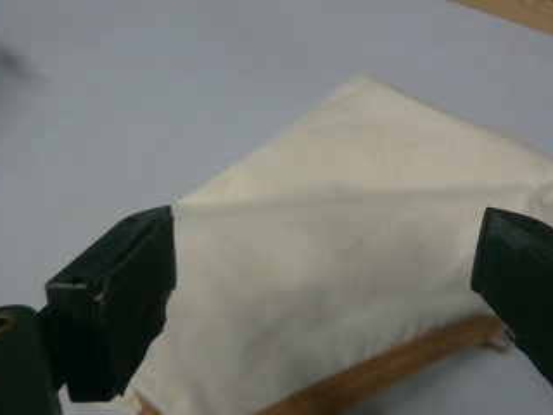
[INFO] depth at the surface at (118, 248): 0.073 metres.
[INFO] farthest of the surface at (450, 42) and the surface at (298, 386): The surface at (450, 42).
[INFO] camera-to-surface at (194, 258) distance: 0.191 metres.
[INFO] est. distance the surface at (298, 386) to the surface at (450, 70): 0.234 metres.
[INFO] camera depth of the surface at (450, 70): 0.263 metres.
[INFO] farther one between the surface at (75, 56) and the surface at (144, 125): The surface at (75, 56).
